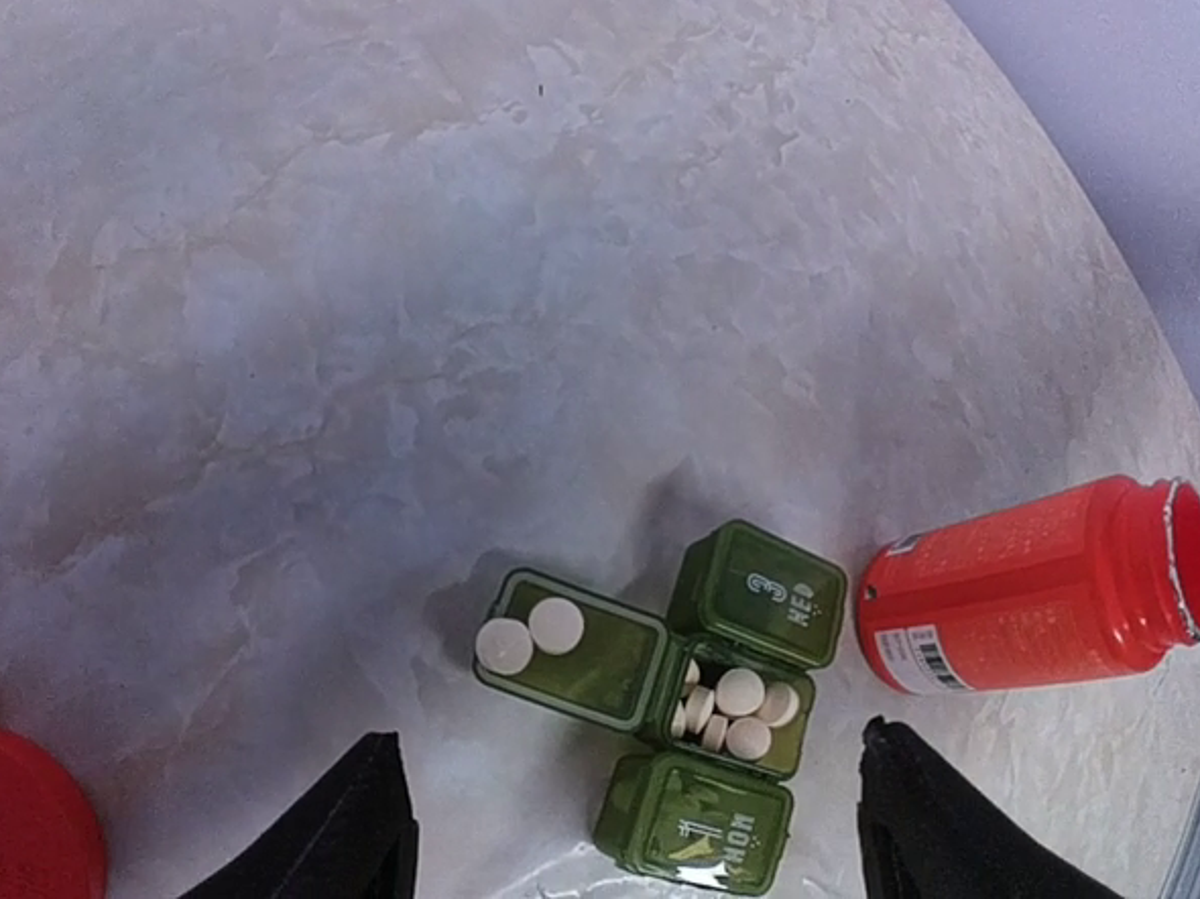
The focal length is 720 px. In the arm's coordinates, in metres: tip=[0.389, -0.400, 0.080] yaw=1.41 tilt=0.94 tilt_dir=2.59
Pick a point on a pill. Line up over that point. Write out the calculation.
Pill: pixel (554, 619)
Spot straight below the gripper: (496, 739)
Offset right in the picture ≈ 0.009 m
Offset up in the picture ≈ 0.028 m
Picture right, in the arm's axes = (cos(yaw), sin(yaw)) = (cos(1.41), sin(1.41)) = (0.160, 0.987)
Picture up, in the arm's axes = (-sin(yaw), cos(yaw)) = (-0.987, 0.160)
Move = offset right * picture right + offset up * picture up = 0.009 * (0.160, 0.987) + 0.028 * (-0.987, 0.160) = (-0.026, 0.013) m
Target = tip + move = (0.389, -0.400) + (-0.026, 0.013) = (0.363, -0.387) m
Distance to move = sqrt((-0.026)^2 + 0.013^2) = 0.029 m
Lined up before the move (within 0.02 m)? 0.029 >= 0.02, so no
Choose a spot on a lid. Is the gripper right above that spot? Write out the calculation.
Lid: pixel (605, 680)
Spot straight below the gripper: (496, 739)
Offset right in the picture ≈ 0.021 m
Offset up in the picture ≈ 0.015 m
Picture right, in the arm's axes = (cos(yaw), sin(yaw)) = (cos(1.41), sin(1.41)) = (0.160, 0.987)
Picture up, in the arm's axes = (-sin(yaw), cos(yaw)) = (-0.987, 0.160)
Move = offset right * picture right + offset up * picture up = 0.021 * (0.160, 0.987) + 0.015 * (-0.987, 0.160) = (-0.011, 0.023) m
Target = tip + move = (0.389, -0.400) + (-0.011, 0.023) = (0.378, -0.377) m
Distance to move = sqrt((-0.011)^2 + 0.023^2) = 0.025 m
Lined up (within 0.02 m)? 0.025 >= 0.02, so no
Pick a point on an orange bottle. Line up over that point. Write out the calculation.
Orange bottle: pixel (1074, 584)
Spot straight below the gripper: (496, 739)
Offset right in the picture ≈ 0.114 m
Offset up in the picture ≈ 0.026 m
Picture right, in the arm's axes = (cos(yaw), sin(yaw)) = (cos(1.41), sin(1.41)) = (0.160, 0.987)
Picture up, in the arm's axes = (-sin(yaw), cos(yaw)) = (-0.987, 0.160)
Move = offset right * picture right + offset up * picture up = 0.114 * (0.160, 0.987) + 0.026 * (-0.987, 0.160) = (-0.007, 0.117) m
Target = tip + move = (0.389, -0.400) + (-0.007, 0.117) = (0.382, -0.283) m
Distance to move = sqrt((-0.007)^2 + 0.117^2) = 0.117 m
Lined up before the move (within 0.02 m)? 0.117 >= 0.02, so no
